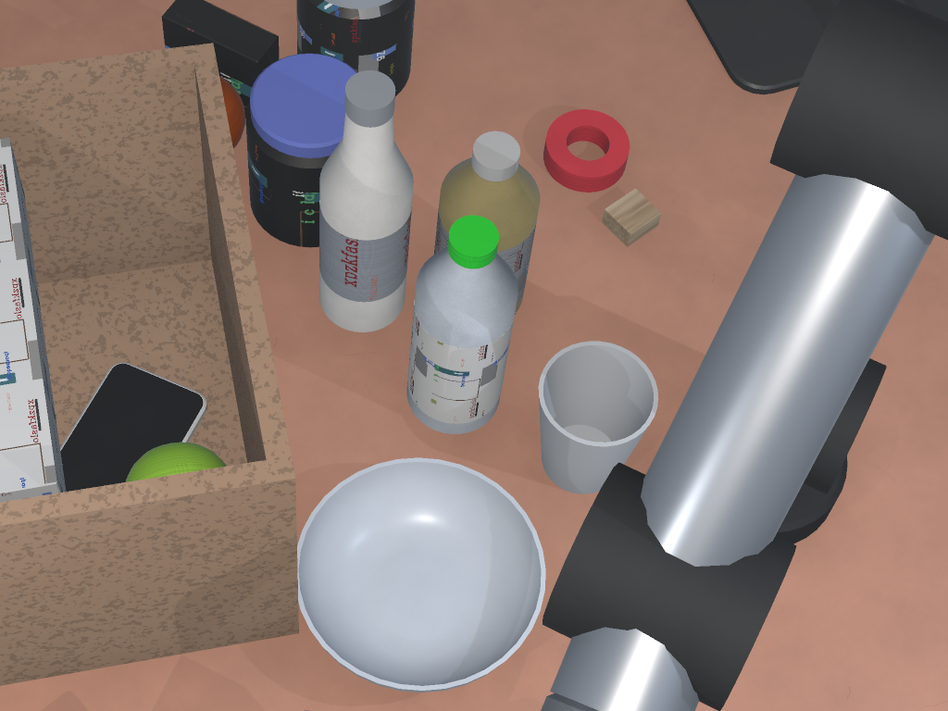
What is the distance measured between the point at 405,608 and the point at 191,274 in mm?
292

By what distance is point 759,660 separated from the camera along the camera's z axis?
1187mm

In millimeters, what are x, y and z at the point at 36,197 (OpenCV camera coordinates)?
(-283, -102, 1200)

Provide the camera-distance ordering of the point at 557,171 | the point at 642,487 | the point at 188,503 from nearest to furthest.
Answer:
the point at 642,487, the point at 188,503, the point at 557,171

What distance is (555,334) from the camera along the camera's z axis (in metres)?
1.299

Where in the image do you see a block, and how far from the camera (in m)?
[631, 218], 1.334 m

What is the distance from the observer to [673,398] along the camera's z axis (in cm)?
128.0

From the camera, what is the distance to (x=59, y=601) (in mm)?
1054

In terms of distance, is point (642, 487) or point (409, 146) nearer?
point (642, 487)

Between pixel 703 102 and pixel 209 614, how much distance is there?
1.860 feet

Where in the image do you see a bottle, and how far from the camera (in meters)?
(365, 212), 1.166 meters

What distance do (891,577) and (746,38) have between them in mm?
450

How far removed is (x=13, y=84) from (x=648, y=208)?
46.9 centimetres

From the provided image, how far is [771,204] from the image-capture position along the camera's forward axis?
137.0cm

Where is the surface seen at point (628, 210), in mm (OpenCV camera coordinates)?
(111, -105, 1337)

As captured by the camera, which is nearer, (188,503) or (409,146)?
(188,503)

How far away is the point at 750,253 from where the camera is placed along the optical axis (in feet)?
4.417

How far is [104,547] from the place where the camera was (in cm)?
100.6

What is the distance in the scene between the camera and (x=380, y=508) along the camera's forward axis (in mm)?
1205
